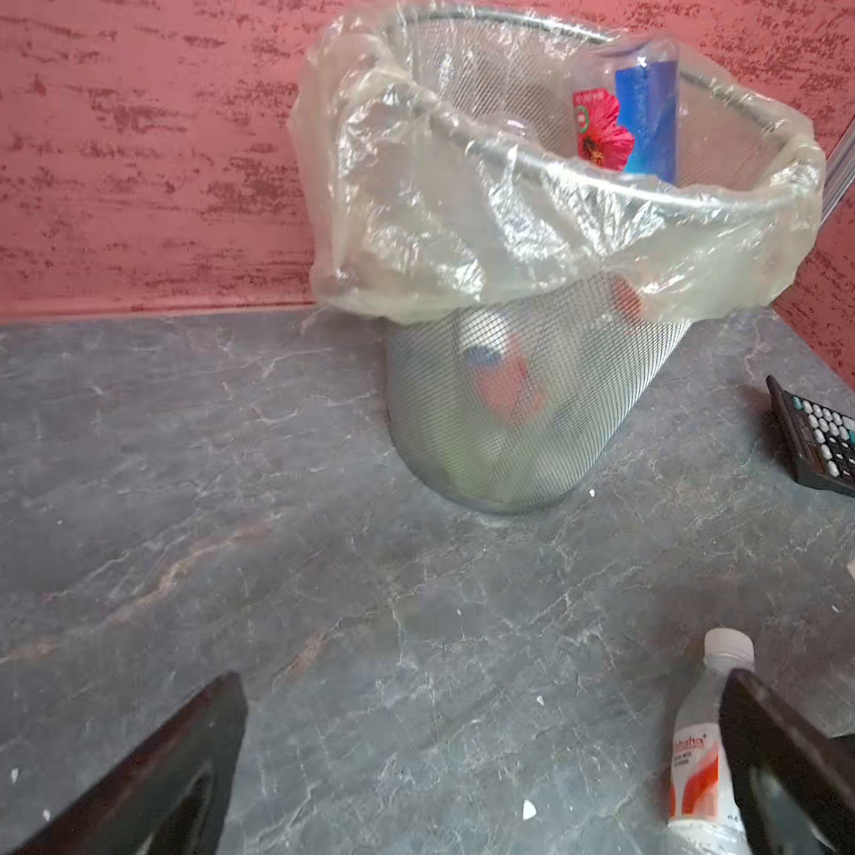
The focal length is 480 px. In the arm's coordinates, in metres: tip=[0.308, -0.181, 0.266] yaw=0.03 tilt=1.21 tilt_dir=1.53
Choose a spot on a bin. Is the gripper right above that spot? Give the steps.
Bin: at (542, 400)
Going straight down, the gripper lands at: (393, 833)
Offset right in the picture ≈ 0.064 m
Offset up in the picture ≈ 0.195 m
Picture right, in the arm's axes = (cos(yaw), sin(yaw)) = (cos(0.03), sin(0.03)) = (1.000, 0.030)
Picture up, in the arm's axes = (-sin(yaw), cos(yaw)) = (-0.030, 1.000)
Move = offset right × picture right + offset up × picture up = 0.064 × (1.000, 0.030) + 0.195 × (-0.030, 1.000) = (0.058, 0.197) m
Target = tip + move = (0.308, -0.181) + (0.058, 0.197) = (0.366, 0.016) m
Length of the move = √(0.058² + 0.197²) = 0.205 m
Lined up (within 0.02 m)? 0.205 ≥ 0.02, so no
